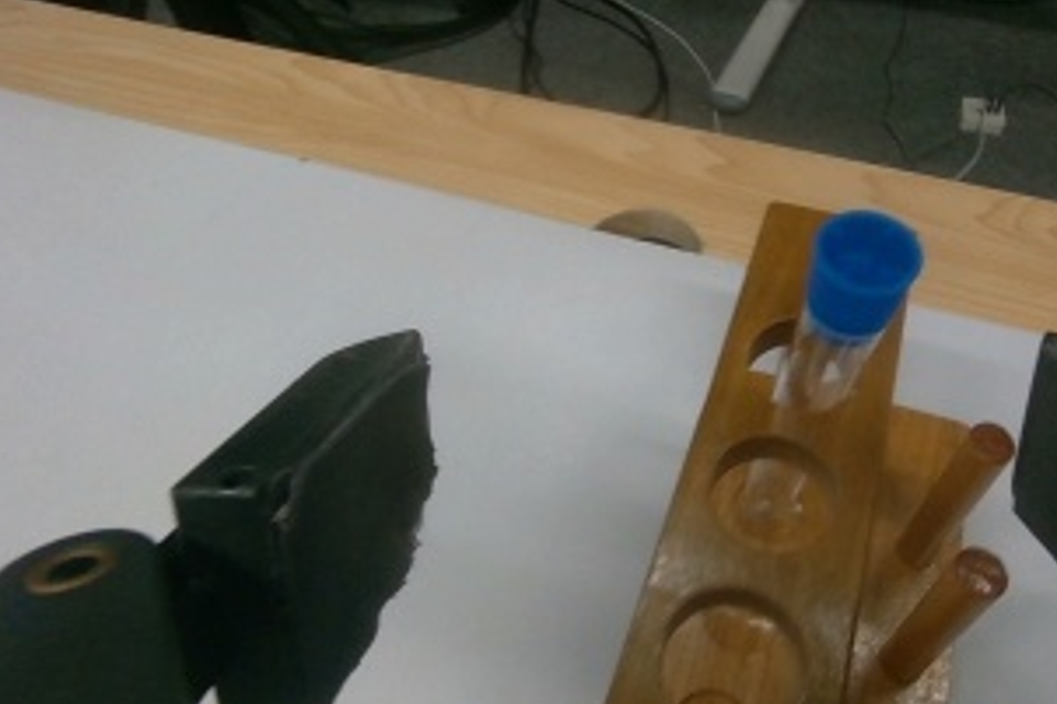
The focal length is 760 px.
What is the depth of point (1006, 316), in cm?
29.2
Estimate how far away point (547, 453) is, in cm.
23.7
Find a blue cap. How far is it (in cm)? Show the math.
Pixel: (866, 246)
Endpoints: (866, 211), (866, 337)
Size in the image = 337 − 211 = 126 px
Physical size ≈ 2.0 cm
Distance = focal length × physical size ÷ size in the image = 760 × 2.0 ÷ 126 = 12.1 cm
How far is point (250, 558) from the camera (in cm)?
6.2
